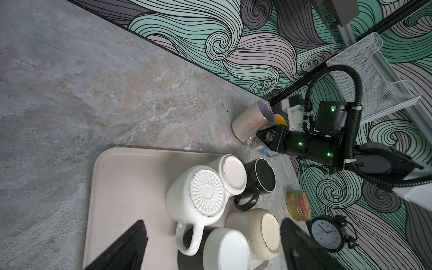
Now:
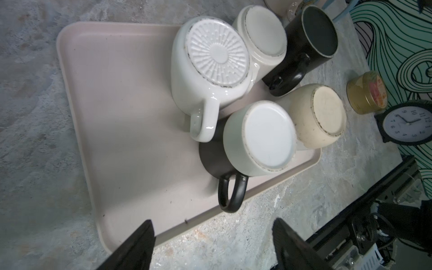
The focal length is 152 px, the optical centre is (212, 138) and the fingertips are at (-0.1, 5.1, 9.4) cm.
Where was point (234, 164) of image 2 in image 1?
out of view
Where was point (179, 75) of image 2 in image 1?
[181, 204]
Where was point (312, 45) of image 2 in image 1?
[260, 184]
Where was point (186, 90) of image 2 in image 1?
[183, 214]
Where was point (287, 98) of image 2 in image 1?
[246, 216]
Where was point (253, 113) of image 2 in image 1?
[225, 240]
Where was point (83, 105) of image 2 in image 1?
[96, 210]
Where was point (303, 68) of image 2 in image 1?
[256, 197]
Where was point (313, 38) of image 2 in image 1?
[261, 180]
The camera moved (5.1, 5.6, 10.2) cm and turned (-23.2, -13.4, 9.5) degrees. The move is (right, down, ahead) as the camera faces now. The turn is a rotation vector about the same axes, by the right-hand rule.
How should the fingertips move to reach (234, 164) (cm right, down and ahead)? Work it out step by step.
Match in image 1: out of view, so can't triangulate
Estimated depth: about 15.5 cm
Right of the camera: about 2.2 cm
Down from the camera: about 2.5 cm
From the fingertips = (right, down, depth) - fingertips = (2.2, 2.5, 15.5) - (-0.1, 5.1, 9.4) = (2.3, -2.6, 6.1) cm
Between the fingers? no
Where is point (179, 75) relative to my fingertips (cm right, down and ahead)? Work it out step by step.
Match in image 1: (181, 204)
Lens distortion: small, but non-square pixels can throw off triangulation
Estimated depth: about 15.1 cm
Right of the camera: about -3.3 cm
Down from the camera: about -6.0 cm
From the fingertips = (right, down, depth) - fingertips = (-3.3, -6.0, 15.1) - (-0.1, 5.1, 9.4) = (-3.2, -11.1, 5.7) cm
Between the fingers? no
